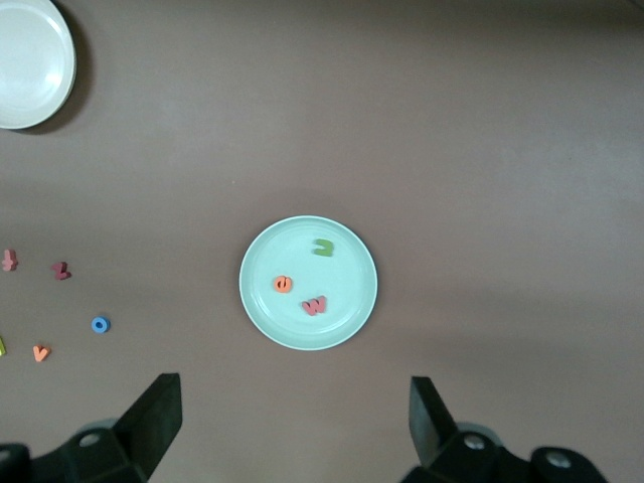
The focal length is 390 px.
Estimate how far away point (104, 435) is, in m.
0.109
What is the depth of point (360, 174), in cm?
55.9
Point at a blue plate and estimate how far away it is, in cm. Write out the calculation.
Position in the image: (307, 274)
Edge pixels: (239, 282), (376, 282)
Span in the image = 376 - 239 = 137 px
Real span ≈ 19.8 cm
Distance from the camera = focal length × real span / span in the image = 390 × 19.8 / 137 = 56.4 cm
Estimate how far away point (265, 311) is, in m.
0.585
